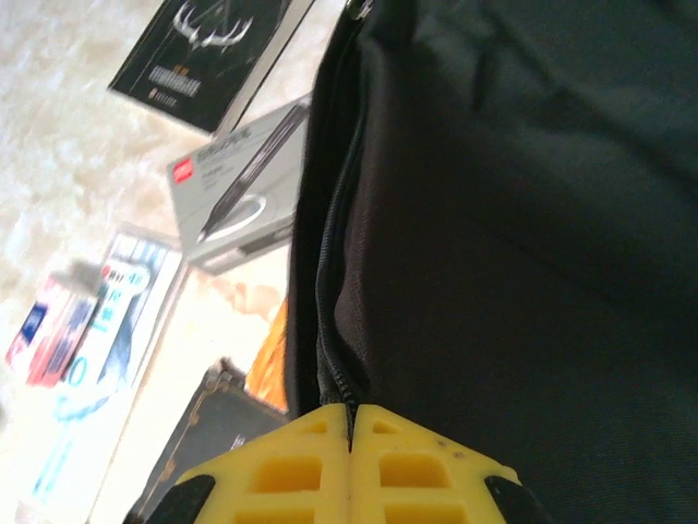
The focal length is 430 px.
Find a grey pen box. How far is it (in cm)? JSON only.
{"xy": [233, 188], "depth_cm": 29.9}
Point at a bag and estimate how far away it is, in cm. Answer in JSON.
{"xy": [495, 253], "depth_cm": 19.5}
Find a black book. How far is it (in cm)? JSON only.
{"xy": [200, 62], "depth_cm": 36.6}
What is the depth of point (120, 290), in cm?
34.5
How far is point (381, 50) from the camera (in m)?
0.18
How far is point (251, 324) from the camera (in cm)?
30.5
